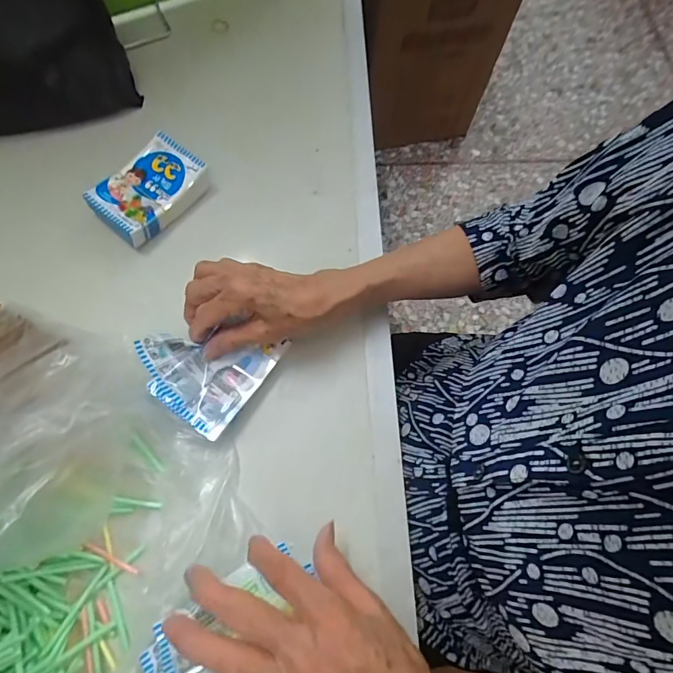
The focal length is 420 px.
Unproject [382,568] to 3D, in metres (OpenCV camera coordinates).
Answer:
(0.037, 0.188, 0.341)

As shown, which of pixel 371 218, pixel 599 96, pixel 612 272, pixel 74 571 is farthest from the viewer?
pixel 599 96

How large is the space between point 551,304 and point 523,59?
1.590 m

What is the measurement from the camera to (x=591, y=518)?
9.29 inches

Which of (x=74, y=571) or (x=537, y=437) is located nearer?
(x=537, y=437)

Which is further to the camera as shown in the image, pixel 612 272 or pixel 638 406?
pixel 612 272

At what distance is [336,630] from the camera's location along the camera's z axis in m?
0.231

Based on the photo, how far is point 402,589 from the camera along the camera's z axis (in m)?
0.333

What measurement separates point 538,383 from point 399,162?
114.3cm

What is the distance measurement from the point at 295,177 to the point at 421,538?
405 millimetres

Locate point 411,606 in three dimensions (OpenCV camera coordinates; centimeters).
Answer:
(5.8, 20.9, 32.6)

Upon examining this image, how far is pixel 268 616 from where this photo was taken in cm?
24.3

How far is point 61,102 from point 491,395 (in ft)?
1.718

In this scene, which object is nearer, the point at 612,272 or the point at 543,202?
the point at 612,272

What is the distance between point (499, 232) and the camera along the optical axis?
37.8cm

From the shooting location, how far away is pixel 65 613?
311mm

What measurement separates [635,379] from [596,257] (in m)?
0.088

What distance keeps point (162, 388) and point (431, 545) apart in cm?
27.4

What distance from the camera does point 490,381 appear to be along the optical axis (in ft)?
1.062

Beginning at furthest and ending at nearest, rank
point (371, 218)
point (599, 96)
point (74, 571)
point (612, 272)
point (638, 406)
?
point (599, 96), point (371, 218), point (74, 571), point (612, 272), point (638, 406)

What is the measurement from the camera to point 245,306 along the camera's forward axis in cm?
32.9

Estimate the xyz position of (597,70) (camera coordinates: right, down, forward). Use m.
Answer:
(0.884, -0.900, 1.428)

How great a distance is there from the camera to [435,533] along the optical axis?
0.372 metres
